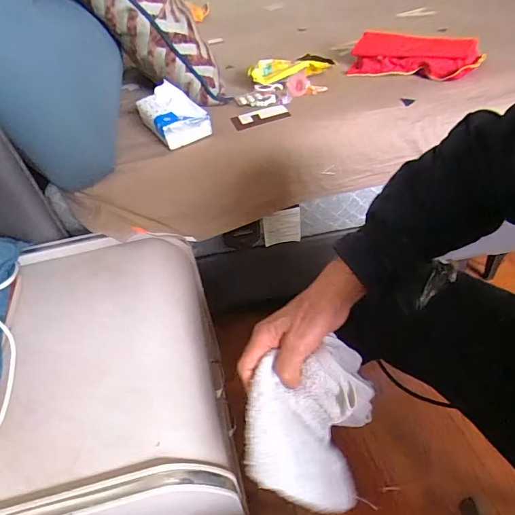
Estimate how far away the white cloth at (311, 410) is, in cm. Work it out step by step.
Edges: (328, 334), (327, 513)
True size: about 18.0 cm
Size in pixels = sqrt((328 - 327)^2 + (513 - 334)^2) = 179 px
Focal length: about 420 px
Depth = focal length * true size / size in pixels = 420 * 18.0 / 179 = 42.2 cm
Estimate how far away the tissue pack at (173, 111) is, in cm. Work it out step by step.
Edges: (156, 86), (207, 137)
True size: about 13.7 cm
Size in pixels = sqrt((207 - 156)^2 + (137 - 86)^2) = 72 px
Depth = focal length * true size / size in pixels = 420 * 13.7 / 72 = 79.9 cm
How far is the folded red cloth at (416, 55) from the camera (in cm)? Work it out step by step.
Edges: (351, 52), (484, 59)
True size: about 29.3 cm
Size in pixels = sqrt((484 - 351)^2 + (59 - 52)^2) = 133 px
Depth = focal length * true size / size in pixels = 420 * 29.3 / 133 = 92.5 cm
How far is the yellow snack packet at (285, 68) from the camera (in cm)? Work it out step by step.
Edges: (248, 76), (331, 59)
True size: about 18.5 cm
Size in pixels = sqrt((331 - 248)^2 + (76 - 59)^2) = 85 px
Depth = focal length * true size / size in pixels = 420 * 18.5 / 85 = 91.4 cm
